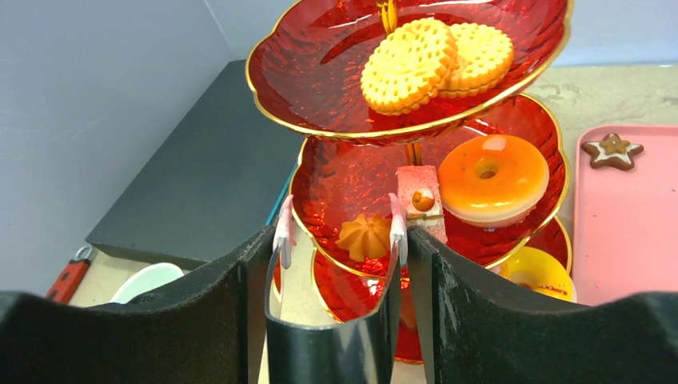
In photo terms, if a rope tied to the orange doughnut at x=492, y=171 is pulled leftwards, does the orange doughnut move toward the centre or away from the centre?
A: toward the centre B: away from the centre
A
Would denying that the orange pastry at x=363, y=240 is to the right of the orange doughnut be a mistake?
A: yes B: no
B
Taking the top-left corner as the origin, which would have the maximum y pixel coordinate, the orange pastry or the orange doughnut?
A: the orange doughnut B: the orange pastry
B
